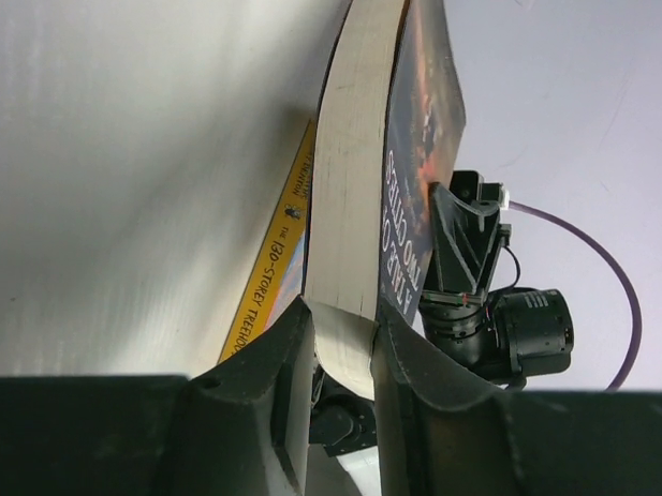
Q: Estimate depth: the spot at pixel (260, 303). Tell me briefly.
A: 27.6 cm or so.
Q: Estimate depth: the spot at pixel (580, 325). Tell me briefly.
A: 63.7 cm or so.
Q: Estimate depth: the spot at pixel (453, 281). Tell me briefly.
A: 28.1 cm or so.
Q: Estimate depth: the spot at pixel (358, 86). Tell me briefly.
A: 14.6 cm or so.
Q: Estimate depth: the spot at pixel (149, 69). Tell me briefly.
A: 7.7 cm or so.
